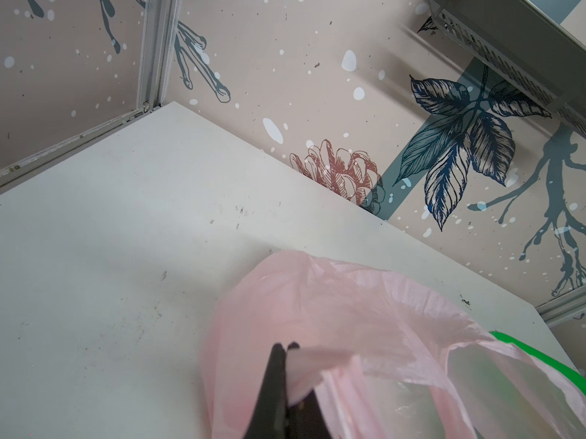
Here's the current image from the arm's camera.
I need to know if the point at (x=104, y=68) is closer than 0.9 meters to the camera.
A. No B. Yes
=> B
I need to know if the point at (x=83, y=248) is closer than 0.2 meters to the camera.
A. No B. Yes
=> A
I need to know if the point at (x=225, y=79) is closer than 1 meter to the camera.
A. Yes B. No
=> A
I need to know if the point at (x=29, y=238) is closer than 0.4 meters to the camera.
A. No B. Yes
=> B
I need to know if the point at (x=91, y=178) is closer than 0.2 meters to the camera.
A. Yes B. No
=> B
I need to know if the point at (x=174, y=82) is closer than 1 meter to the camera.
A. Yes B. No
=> A
